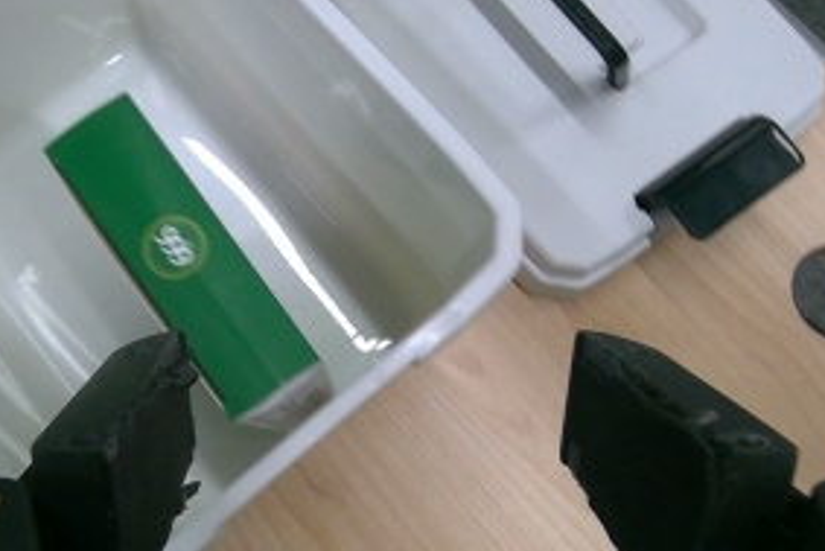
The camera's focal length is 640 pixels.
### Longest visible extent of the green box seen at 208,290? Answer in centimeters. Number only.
9.8

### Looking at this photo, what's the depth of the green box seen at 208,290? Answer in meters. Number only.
0.158

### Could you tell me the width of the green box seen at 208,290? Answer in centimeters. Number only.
2.5

